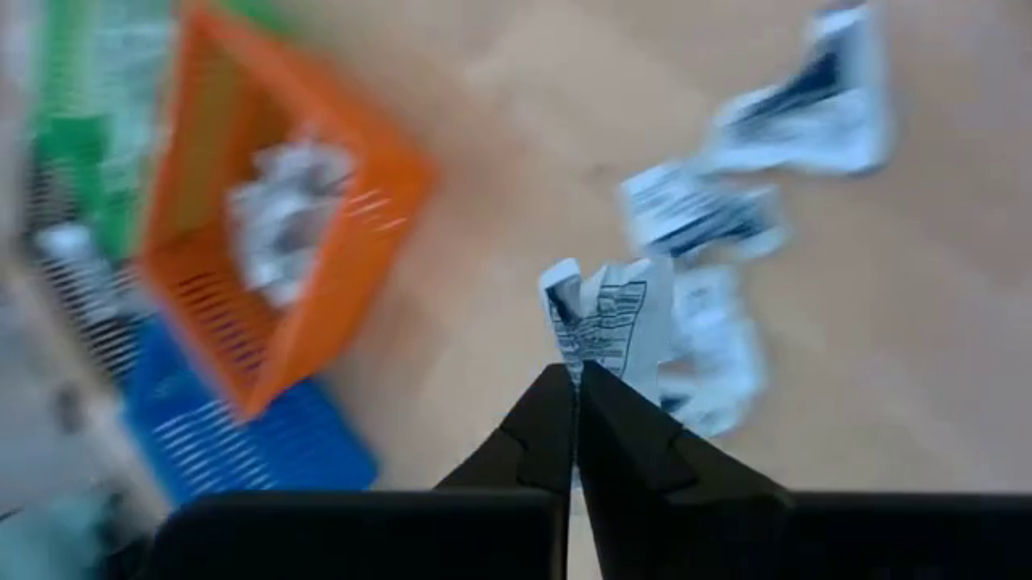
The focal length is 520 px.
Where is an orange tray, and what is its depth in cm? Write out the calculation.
Location: (255, 91)
Edge pixels: (157, 173), (377, 288)
Size in pixels = sqrt((377 - 157)**2 + (288 - 173)**2) = 248 px
Physical size ~ 11.3 cm
Distance from the camera = focal length * physical size / size in pixels = 520 * 11.3 / 248 = 23.7 cm
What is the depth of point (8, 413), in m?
0.491
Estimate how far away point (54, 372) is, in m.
0.489
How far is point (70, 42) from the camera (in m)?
0.299
